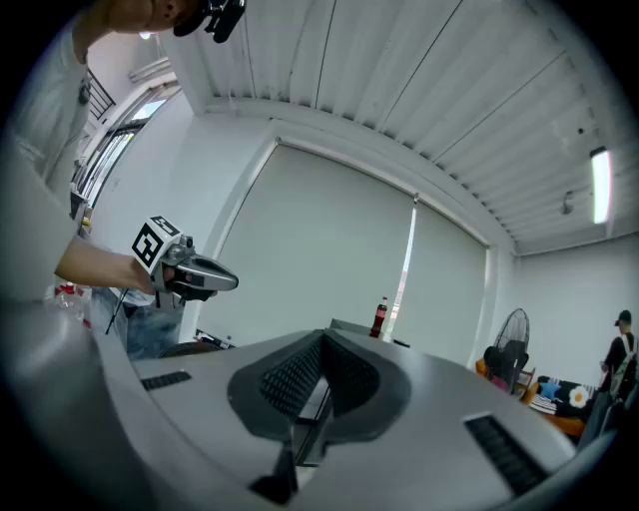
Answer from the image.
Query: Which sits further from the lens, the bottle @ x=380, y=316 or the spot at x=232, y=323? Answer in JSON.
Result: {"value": "spot at x=232, y=323"}
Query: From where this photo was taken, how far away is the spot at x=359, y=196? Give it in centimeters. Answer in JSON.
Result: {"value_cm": 149.2}
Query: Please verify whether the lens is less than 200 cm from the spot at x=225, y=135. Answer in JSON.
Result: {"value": true}
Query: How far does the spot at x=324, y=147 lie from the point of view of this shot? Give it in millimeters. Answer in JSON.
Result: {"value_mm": 1398}
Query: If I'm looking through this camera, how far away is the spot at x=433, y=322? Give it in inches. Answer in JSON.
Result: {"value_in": 56.6}
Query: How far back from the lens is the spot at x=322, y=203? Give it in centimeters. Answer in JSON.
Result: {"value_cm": 141.7}
